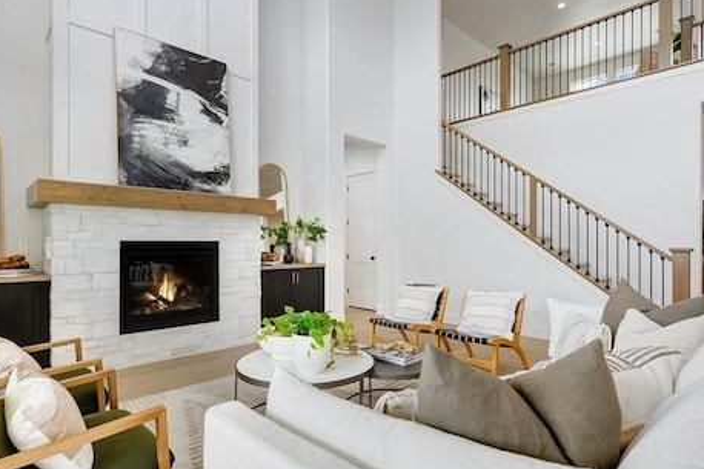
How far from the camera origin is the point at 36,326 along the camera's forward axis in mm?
3460

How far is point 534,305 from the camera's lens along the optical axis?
5050mm

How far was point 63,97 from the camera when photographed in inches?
147

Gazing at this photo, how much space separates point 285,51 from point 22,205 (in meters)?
3.67

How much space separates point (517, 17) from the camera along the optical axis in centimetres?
844

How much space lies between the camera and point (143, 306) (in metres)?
4.01

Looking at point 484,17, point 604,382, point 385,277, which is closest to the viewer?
point 604,382

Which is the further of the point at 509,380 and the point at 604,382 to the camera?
the point at 509,380

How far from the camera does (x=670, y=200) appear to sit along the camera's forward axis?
4893mm

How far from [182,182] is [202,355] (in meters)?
1.74

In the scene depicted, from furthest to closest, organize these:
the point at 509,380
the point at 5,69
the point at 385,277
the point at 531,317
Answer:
the point at 385,277
the point at 531,317
the point at 5,69
the point at 509,380

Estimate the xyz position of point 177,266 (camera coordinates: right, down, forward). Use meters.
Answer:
(-1.74, 0.33, 4.26)

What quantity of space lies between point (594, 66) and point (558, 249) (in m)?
6.49

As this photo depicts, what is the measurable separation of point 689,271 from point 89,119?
584 centimetres

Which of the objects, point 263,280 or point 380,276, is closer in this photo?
point 263,280

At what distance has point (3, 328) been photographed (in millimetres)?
3345

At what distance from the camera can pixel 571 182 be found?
5.76 metres

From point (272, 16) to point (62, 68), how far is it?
115 inches

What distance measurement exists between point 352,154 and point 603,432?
6564 mm

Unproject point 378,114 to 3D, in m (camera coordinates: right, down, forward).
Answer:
(0.41, -1.81, 6.45)

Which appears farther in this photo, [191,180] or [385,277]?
[385,277]

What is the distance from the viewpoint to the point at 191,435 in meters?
2.40

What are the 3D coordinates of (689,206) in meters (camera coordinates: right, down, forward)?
(3.86, -0.31, 4.74)
